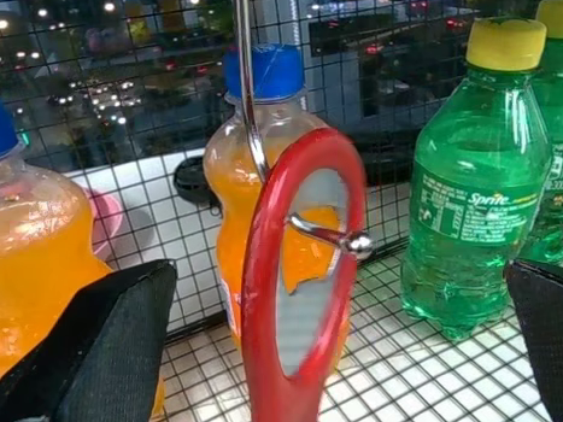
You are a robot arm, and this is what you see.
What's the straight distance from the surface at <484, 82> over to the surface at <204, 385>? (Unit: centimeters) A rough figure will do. 21
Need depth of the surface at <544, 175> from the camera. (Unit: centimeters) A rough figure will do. 22
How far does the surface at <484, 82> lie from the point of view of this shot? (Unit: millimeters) 212
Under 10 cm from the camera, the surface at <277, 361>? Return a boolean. true
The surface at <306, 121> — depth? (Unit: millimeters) 201
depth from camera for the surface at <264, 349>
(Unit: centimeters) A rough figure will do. 8
